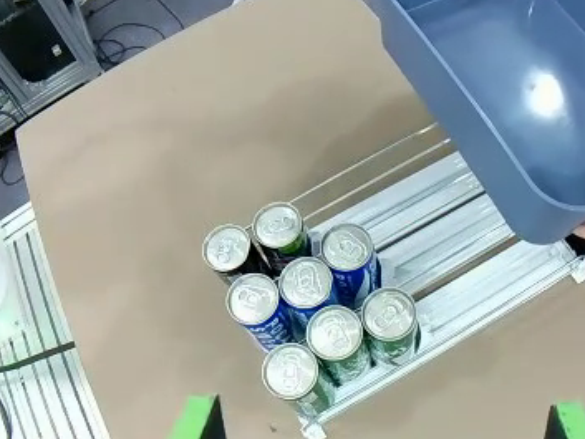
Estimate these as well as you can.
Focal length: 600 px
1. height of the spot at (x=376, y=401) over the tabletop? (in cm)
0.0 centimetres.
